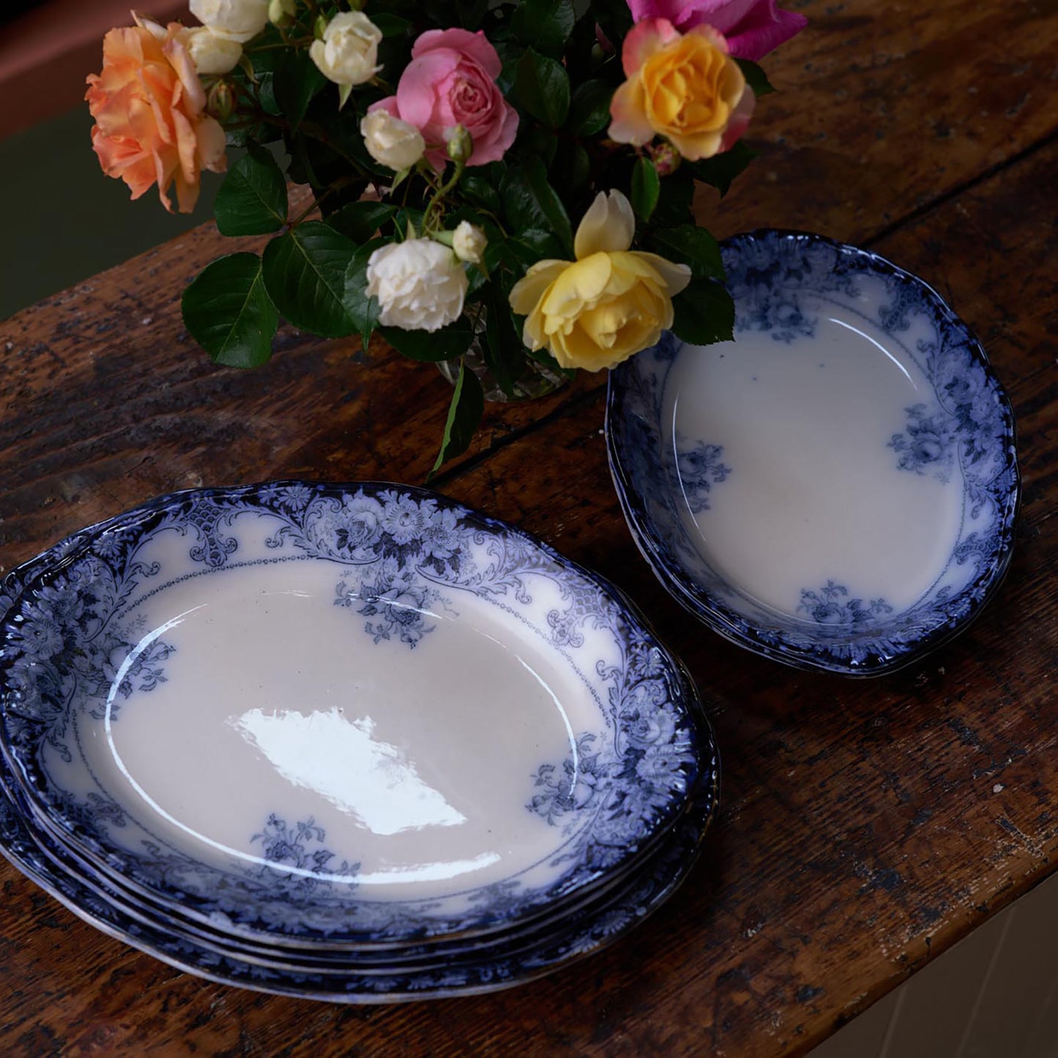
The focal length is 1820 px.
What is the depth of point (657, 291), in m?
0.778
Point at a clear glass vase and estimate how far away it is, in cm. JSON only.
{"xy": [487, 378], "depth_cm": 99.5}
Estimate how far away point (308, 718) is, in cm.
86.1
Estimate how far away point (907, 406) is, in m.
0.987
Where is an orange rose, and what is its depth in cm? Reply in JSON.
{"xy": [152, 116], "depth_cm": 75.3}
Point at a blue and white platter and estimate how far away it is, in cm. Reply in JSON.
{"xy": [819, 463], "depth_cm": 96.4}
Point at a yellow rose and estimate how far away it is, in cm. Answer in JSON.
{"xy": [600, 292], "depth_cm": 76.2}
